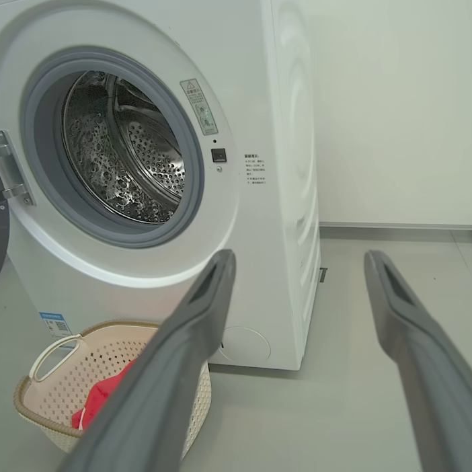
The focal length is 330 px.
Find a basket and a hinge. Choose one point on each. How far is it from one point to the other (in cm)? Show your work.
Basket: at (49, 399), depth ~ 57.0 cm
Hinge: at (1, 153), depth ~ 56.2 cm
Gap in the image plane ~ 43.7 cm
Depth gap = 57.0 - 56.2 = 0.8 cm
Straight-line distance = sqrt(gap in the image plane**2 + depth gap**2) = sqrt(43.7**2 + 0.8**2) = 43.7 cm
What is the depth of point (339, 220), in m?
1.179
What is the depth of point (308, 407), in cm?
63.1
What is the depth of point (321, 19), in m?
0.909
